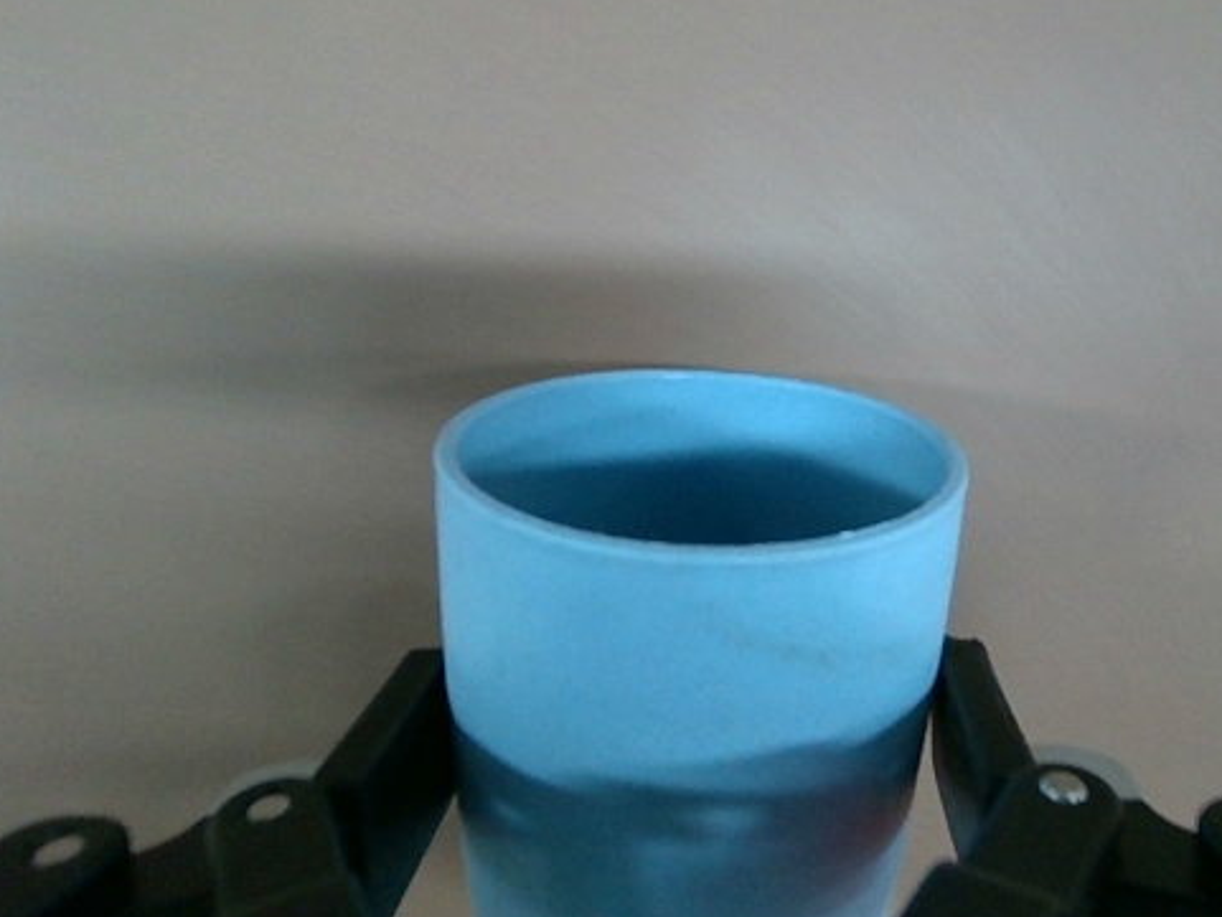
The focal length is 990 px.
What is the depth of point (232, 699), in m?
0.20
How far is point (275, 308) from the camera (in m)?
0.20
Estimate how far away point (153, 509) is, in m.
0.20
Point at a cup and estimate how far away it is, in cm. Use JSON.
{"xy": [694, 565], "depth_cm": 11.5}
